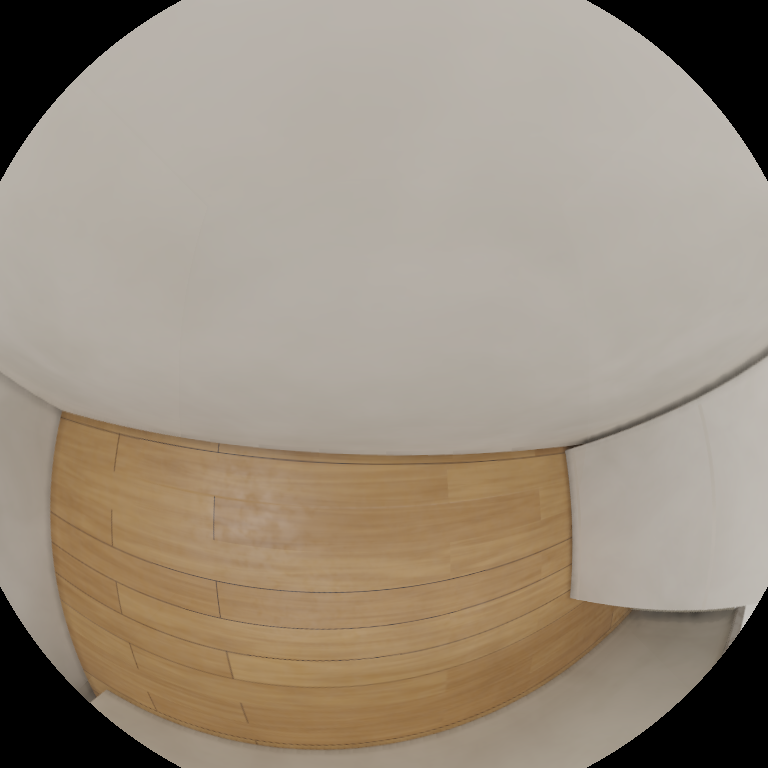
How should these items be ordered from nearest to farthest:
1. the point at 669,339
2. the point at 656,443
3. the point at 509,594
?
the point at 669,339, the point at 656,443, the point at 509,594

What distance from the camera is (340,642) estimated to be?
0.525 m

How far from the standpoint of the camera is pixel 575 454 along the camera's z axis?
0.944 m

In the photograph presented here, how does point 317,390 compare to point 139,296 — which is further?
point 317,390

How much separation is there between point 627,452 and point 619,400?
561mm

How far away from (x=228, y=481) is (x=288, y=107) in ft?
2.778

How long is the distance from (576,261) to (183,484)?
97.7 cm

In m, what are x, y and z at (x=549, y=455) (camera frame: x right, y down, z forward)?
(0.742, 0.321, 0.981)

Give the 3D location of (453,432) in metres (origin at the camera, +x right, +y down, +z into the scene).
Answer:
(0.150, 0.105, 0.544)

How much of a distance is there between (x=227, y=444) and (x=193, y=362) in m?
0.587

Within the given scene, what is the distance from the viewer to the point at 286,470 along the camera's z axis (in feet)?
2.373

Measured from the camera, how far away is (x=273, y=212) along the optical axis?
0.332 ft

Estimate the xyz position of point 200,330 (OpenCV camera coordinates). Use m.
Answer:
(-0.158, -0.046, 0.184)

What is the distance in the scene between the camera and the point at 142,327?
165 millimetres

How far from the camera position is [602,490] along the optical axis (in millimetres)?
757

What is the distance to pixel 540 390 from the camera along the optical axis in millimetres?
330

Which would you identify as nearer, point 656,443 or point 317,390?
point 317,390

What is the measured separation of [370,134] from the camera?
0.230 feet

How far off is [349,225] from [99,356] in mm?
369

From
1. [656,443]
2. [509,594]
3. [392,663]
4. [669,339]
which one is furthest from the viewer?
[509,594]

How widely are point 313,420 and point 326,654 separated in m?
0.795

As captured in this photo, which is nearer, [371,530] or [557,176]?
[557,176]

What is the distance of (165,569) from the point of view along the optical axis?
46.9cm
